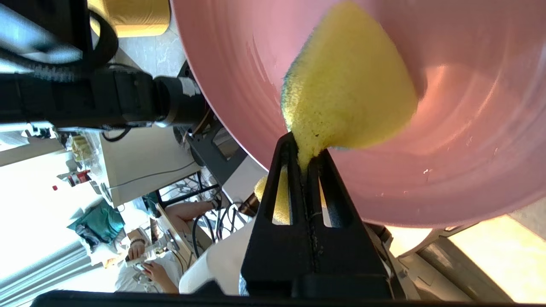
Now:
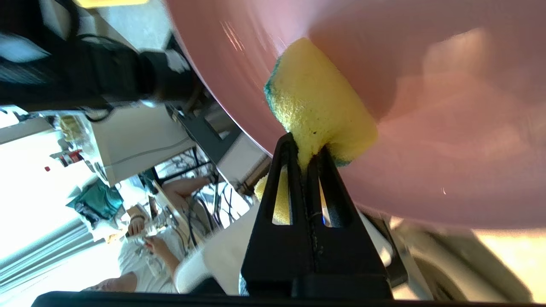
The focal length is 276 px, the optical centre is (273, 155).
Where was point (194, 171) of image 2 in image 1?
[197, 195]
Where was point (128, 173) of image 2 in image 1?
[132, 195]
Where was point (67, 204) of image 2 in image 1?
[68, 226]
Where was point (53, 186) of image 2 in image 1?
[56, 206]
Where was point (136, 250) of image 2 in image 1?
[134, 276]
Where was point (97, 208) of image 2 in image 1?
[98, 231]
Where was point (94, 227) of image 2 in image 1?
[92, 251]
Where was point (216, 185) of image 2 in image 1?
[218, 210]
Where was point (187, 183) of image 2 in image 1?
[190, 208]
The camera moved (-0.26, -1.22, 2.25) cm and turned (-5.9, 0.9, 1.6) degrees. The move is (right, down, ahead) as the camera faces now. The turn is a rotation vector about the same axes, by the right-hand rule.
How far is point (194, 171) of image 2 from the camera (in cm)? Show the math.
Match in image 1: (197, 195)
Lens distortion: small
With the camera's turn undone = (197, 195) rotated by (5.9, -0.9, -1.6) degrees = (194, 169)
Parallax in y = 169 - 171 = -2 px, too small to triangulate
Depth ~ 234.9 cm
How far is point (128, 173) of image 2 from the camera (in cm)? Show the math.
Match in image 1: (132, 195)
Lens distortion: small
With the camera's turn undone = (132, 195) rotated by (5.9, -0.9, -1.6) degrees = (129, 170)
Parallax in y = 170 - 173 = -3 px, too small to triangulate
Depth ~ 152.8 cm
